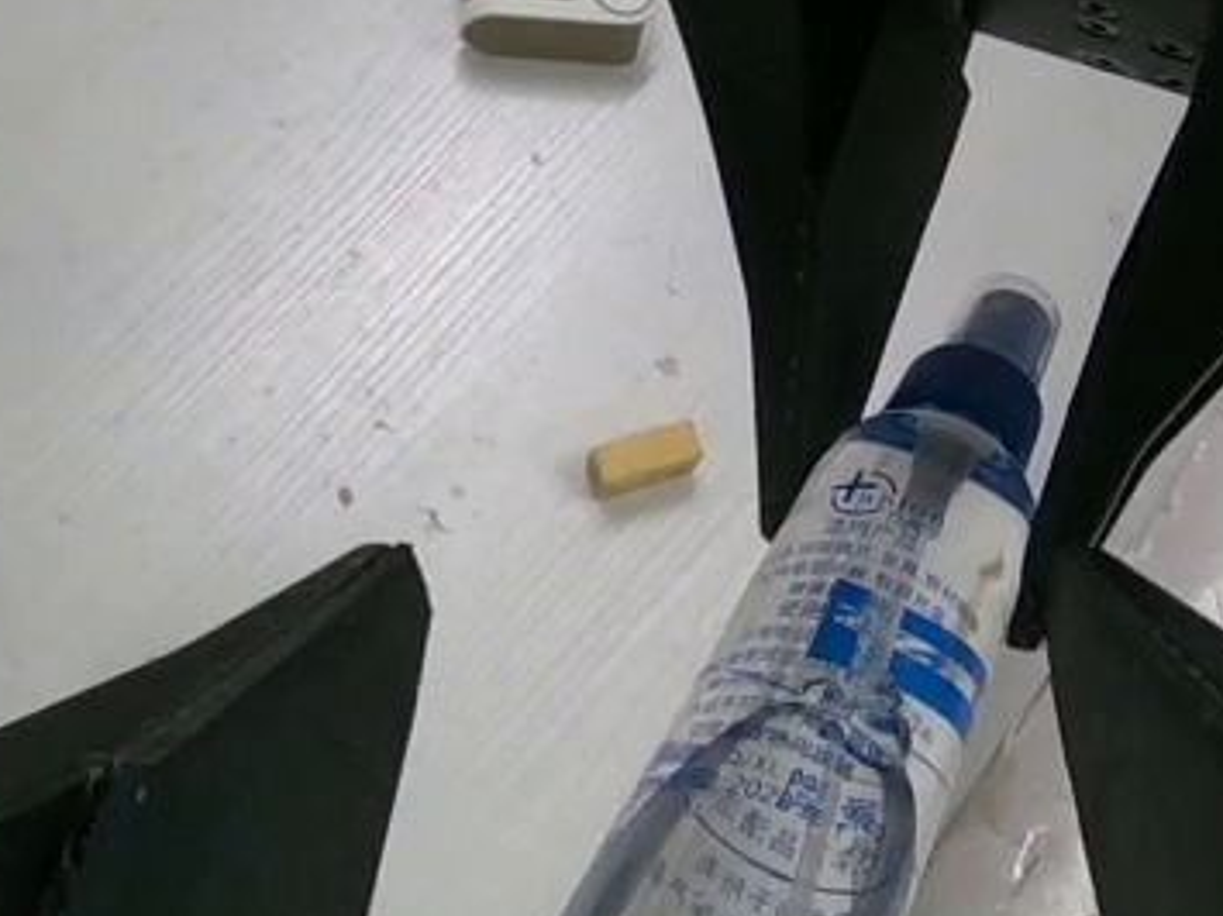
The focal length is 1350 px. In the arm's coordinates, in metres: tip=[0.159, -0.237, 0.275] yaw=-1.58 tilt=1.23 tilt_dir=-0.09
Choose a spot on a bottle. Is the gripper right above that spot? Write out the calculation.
Bottle: at (831, 742)
Spot straight below the gripper: (719, 591)
Offset right in the picture ≈ 0.009 m
Offset up in the picture ≈ -0.020 m
Picture right, in the arm's axes = (cos(yaw), sin(yaw)) = (cos(-1.58), sin(-1.58)) = (-0.009, -1.000)
Picture up, in the arm's axes = (-sin(yaw), cos(yaw)) = (1.000, -0.009)
Move = offset right × picture right + offset up × picture up = 0.009 × (-0.009, -1.000) + (-0.020) × (1.000, -0.009) = (-0.020, -0.009) m
Goal = tip + move = (0.159, -0.237) + (-0.020, -0.009) = (0.139, -0.246) m
Length of the move = √((-0.020)² + (-0.009)²) = 0.022 m
Lined up (within 0.02 m)? 0.022 ≥ 0.02, so no
